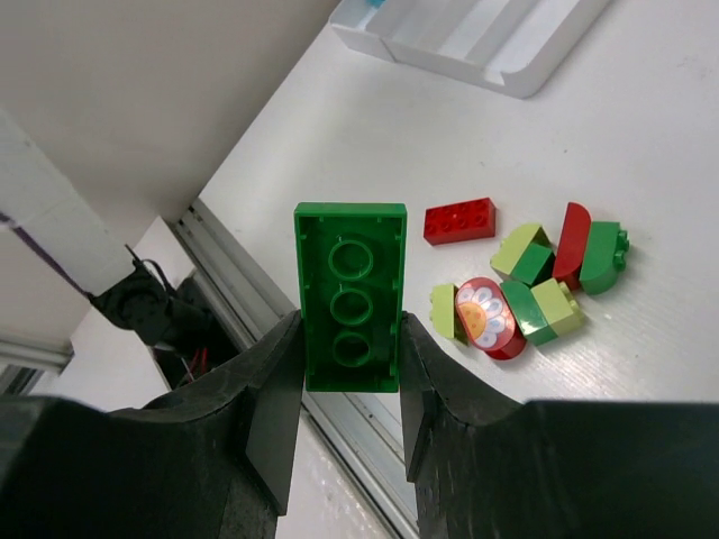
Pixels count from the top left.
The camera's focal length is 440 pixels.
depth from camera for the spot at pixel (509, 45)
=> The distance between the lens and the spot at pixel (509, 45) is 18.6 inches.
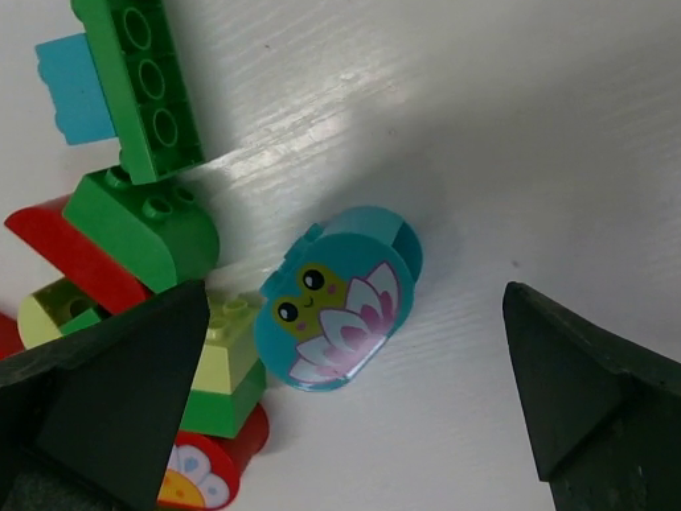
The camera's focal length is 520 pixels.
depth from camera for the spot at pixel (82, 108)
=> The distance between the lens and the spot at pixel (82, 108) is 6.4 inches.
